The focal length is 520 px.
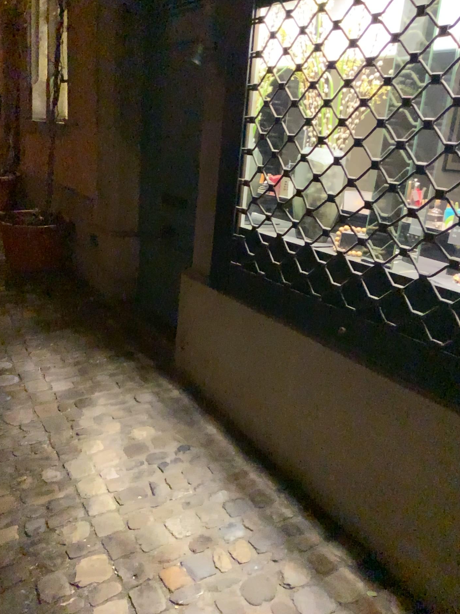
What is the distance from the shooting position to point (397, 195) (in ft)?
5.16

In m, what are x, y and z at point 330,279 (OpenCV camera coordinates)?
(0.36, -0.10, 1.85)

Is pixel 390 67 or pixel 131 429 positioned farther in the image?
pixel 131 429

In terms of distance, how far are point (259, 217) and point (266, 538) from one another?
1.24 meters

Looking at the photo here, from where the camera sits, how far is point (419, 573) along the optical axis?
1.59 m

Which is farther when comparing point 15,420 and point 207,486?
point 15,420

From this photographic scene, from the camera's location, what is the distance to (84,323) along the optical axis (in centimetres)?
319

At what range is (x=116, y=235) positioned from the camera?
3.57 m

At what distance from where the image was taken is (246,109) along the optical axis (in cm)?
211

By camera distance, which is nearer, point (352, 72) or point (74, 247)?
point (352, 72)

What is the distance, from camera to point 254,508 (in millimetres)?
1879

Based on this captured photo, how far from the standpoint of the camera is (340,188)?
180cm

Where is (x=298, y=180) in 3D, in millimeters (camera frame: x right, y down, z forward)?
(254, -466, 1927)

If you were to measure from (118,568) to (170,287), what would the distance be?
1.80 meters

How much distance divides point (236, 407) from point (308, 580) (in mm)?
862

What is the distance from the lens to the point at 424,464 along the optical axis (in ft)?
5.11

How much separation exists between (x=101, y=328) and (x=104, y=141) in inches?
51.6

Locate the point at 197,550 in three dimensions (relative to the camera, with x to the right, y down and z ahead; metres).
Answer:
(-0.10, 0.77, 1.68)

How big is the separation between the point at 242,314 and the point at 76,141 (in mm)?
2291

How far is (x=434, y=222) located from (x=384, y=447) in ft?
2.36

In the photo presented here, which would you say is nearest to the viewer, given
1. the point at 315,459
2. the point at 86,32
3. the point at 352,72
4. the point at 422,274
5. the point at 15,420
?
the point at 422,274

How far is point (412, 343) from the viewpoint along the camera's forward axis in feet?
5.20

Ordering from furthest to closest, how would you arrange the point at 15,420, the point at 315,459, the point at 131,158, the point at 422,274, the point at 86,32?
the point at 86,32 > the point at 131,158 > the point at 15,420 > the point at 315,459 > the point at 422,274
